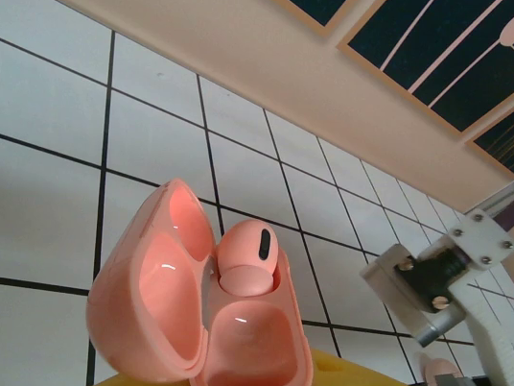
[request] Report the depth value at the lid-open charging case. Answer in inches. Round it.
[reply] roughly 3 in
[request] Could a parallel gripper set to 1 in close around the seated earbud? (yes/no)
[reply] yes
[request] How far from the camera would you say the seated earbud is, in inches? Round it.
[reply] roughly 3 in
